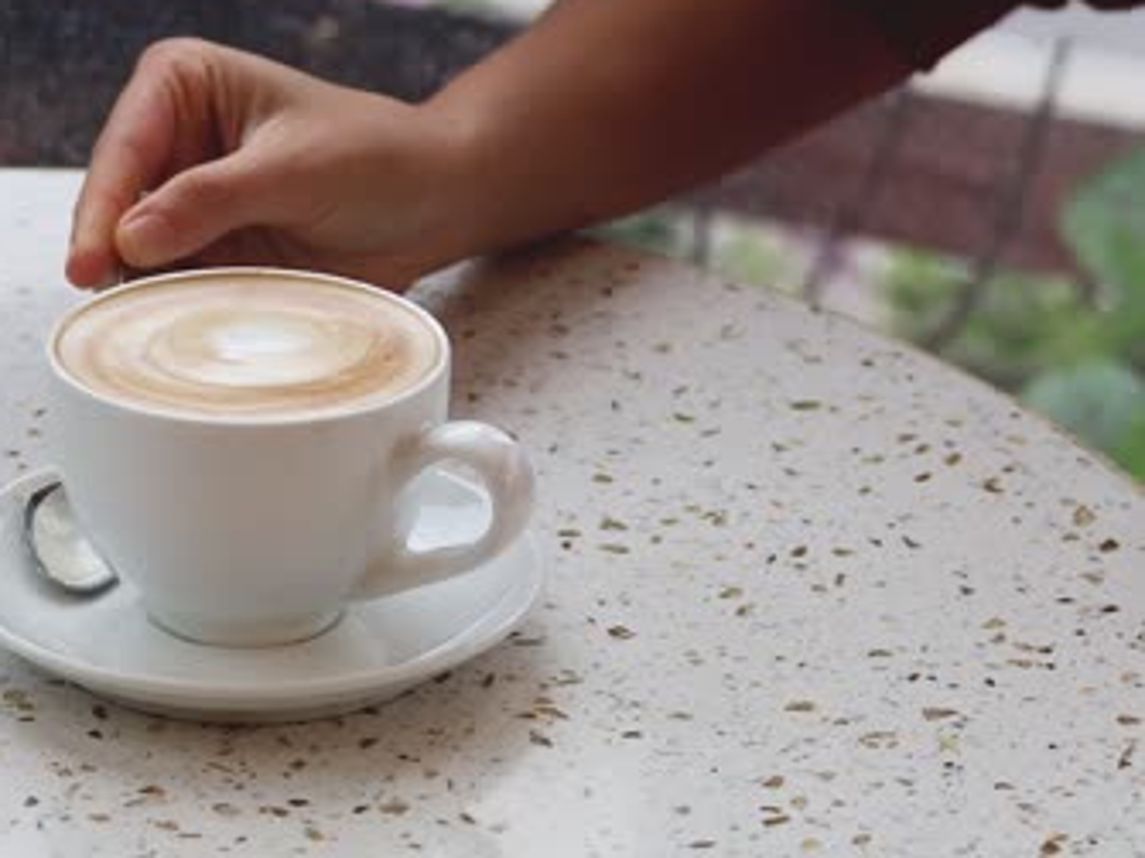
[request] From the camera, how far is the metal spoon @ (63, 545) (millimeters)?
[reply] The distance between the lens and the metal spoon @ (63, 545) is 937 mm.
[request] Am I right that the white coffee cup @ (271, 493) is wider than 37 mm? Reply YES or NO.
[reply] YES
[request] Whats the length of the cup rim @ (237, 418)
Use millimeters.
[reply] The longest measurement of the cup rim @ (237, 418) is around 99 mm.
